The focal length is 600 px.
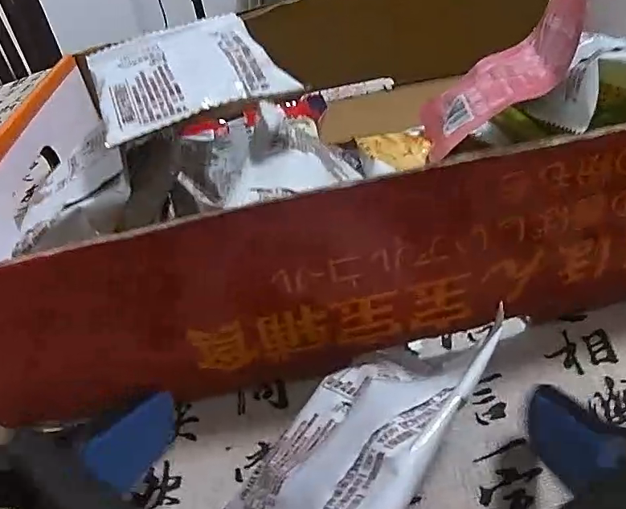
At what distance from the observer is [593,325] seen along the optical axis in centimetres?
18.2

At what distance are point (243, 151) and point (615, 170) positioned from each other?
0.110m

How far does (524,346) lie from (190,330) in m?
0.104

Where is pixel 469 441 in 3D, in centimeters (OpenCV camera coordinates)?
(4.4, 5.3, 16.0)

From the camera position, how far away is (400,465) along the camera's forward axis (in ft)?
0.391

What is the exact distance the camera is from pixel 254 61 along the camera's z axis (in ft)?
0.613

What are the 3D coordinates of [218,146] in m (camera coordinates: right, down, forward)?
(-0.030, -0.034, 0.187)

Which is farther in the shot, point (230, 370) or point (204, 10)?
point (204, 10)

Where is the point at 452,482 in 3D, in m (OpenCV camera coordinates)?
(0.037, 0.061, 0.151)

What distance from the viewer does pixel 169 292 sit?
6.25 inches

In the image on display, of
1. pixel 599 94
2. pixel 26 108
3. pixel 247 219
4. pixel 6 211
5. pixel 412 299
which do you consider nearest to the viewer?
pixel 247 219

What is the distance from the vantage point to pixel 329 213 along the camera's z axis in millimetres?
148

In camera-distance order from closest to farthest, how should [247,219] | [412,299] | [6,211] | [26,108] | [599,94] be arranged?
1. [247,219]
2. [412,299]
3. [599,94]
4. [6,211]
5. [26,108]

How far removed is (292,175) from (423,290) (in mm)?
52

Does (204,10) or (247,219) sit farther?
(204,10)

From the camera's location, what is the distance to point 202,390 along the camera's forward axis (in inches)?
7.39

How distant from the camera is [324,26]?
338 mm

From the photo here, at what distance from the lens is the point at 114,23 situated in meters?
1.571

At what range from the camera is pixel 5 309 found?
15.8cm

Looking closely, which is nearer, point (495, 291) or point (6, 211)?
point (495, 291)

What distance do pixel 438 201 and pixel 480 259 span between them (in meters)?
0.026

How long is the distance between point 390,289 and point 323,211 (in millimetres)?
35

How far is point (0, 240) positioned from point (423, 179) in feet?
0.555
